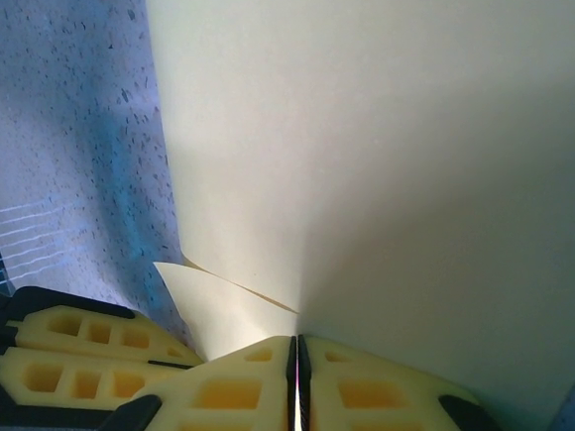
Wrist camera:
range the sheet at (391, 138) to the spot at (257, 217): 1.6 inches.
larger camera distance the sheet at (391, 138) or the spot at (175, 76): The spot at (175, 76).
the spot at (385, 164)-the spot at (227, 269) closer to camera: The spot at (385, 164).
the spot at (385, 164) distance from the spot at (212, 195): 2.1 inches.
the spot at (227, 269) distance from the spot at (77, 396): 2.2 inches.
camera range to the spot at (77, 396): 4.3 inches.
